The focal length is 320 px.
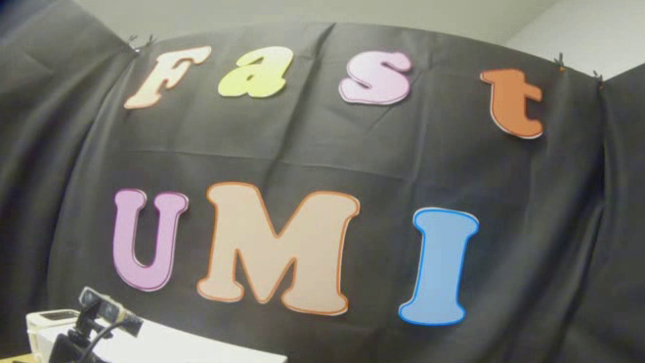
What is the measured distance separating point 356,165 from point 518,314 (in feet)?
1.915

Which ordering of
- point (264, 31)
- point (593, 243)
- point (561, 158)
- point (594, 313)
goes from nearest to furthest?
1. point (594, 313)
2. point (593, 243)
3. point (561, 158)
4. point (264, 31)

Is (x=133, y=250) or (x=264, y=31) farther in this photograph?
(x=264, y=31)

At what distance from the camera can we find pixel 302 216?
0.732 meters

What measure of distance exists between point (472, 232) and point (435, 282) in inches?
6.47

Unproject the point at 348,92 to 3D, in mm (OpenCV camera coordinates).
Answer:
(61, -282, 842)

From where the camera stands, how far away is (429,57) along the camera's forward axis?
867 millimetres

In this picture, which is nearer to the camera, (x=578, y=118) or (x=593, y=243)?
(x=593, y=243)

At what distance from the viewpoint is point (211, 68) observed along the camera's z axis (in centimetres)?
94.9

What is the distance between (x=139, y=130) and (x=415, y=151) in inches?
33.39

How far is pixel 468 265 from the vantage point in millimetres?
654

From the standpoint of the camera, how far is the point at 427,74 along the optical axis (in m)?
0.840

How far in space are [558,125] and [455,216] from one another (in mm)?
470

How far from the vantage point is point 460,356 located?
0.581 meters

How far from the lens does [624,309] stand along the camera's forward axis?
15.81 inches

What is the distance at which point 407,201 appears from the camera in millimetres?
718

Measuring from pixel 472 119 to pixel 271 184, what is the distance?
55.4 cm

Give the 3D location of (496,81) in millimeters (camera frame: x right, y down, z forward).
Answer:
(486, -366, 793)

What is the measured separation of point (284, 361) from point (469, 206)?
0.588m

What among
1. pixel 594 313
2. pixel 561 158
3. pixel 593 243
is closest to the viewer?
pixel 594 313

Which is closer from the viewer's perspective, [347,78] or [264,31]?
[347,78]

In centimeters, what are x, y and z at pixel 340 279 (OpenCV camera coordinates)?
(3.8, 24.8, 67.4)

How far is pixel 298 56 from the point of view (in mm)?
916
